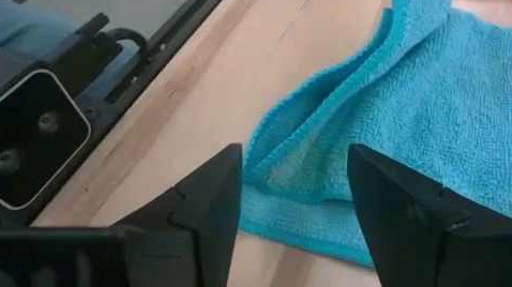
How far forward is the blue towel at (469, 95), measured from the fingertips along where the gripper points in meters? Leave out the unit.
0.074
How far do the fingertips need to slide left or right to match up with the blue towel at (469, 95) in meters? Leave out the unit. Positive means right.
+0.097
